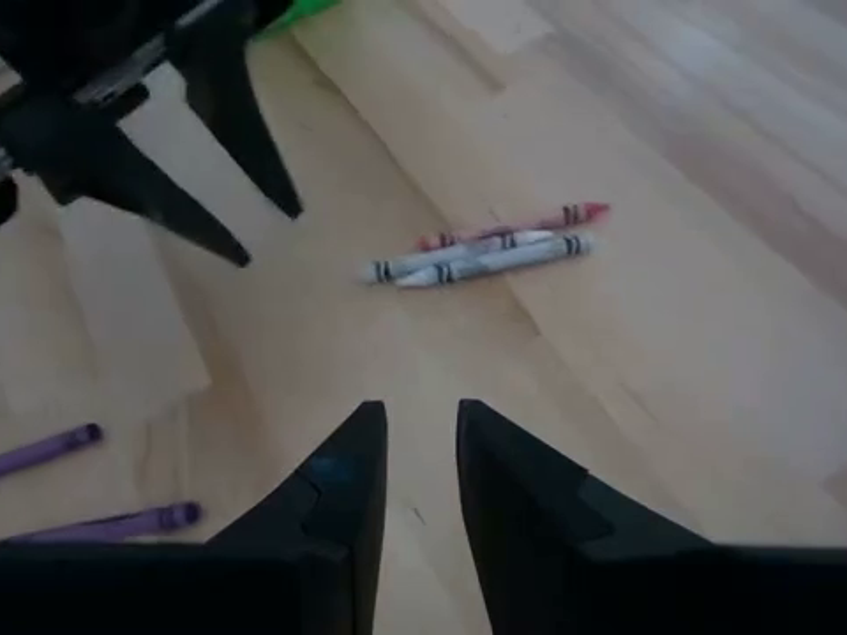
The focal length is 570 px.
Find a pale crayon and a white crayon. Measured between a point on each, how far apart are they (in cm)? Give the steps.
Pale crayon: pixel (579, 212), depth ≈ 27.8 cm
White crayon: pixel (570, 246), depth ≈ 26.9 cm
Gap in the image plane ≈ 1.9 cm
Depth gap = 27.8 - 26.9 = 0.9 cm
Total distance = sqrt(gap in the image plane^2 + depth gap^2) = sqrt(1.9^2 + 0.9^2) = 2.1 cm
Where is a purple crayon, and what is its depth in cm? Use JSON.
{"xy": [25, 457], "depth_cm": 25.6}
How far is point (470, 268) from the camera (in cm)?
27.1
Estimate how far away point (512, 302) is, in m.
0.263
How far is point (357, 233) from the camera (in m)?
0.295
